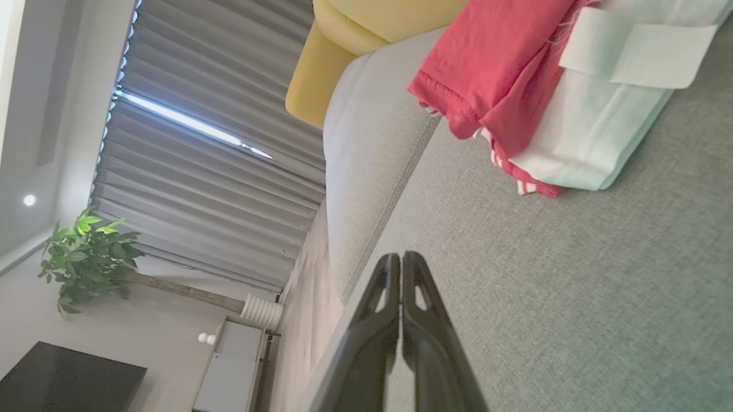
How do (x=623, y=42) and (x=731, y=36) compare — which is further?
(x=623, y=42)

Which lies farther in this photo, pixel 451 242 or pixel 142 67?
pixel 142 67

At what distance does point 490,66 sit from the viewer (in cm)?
20.7

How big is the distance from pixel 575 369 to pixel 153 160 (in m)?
4.131

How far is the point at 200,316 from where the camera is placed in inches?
135.33

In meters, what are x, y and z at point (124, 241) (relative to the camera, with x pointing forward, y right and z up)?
(3.113, -1.973, -0.297)

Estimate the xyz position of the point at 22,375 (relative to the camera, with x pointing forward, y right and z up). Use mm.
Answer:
(2228, -2091, -1026)

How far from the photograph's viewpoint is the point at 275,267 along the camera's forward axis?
414.6 cm

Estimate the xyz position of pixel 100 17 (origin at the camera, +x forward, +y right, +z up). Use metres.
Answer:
(3.220, -2.169, 1.540)

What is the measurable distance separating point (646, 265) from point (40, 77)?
12.876 ft

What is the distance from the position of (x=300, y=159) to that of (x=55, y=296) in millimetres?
2314

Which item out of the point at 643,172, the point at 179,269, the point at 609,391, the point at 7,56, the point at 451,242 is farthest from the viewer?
the point at 179,269

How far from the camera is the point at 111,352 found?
8.941 feet

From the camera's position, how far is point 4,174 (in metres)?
2.921

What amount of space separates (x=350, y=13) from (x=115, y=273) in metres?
2.995

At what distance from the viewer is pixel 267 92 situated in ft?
11.680

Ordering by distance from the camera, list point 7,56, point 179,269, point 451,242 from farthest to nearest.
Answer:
point 179,269 > point 7,56 > point 451,242

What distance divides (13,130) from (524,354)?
3.847 metres

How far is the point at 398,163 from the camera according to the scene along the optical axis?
606mm

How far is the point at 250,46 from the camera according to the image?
11.236 ft

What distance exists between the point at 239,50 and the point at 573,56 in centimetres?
371.5

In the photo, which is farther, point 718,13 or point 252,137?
point 252,137

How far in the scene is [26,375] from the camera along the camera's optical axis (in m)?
2.237
